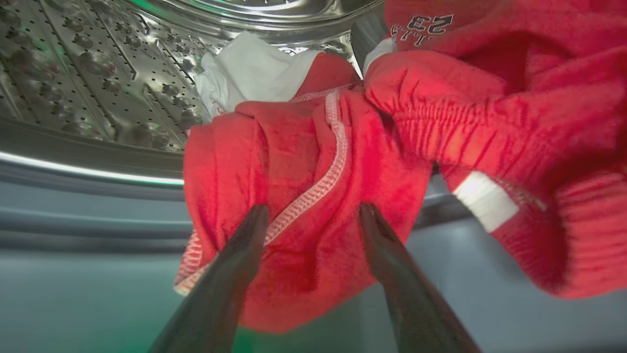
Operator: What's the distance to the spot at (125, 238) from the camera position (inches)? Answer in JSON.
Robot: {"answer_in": 4.2}
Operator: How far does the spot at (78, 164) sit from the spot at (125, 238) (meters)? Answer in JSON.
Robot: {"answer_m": 0.044}
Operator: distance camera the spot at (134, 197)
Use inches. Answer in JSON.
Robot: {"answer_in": 4.6}
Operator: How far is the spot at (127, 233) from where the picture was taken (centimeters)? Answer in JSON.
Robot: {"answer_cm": 10.7}
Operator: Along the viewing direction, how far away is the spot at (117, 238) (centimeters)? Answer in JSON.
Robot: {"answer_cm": 10.4}
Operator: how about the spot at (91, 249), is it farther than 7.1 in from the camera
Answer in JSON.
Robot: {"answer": false}
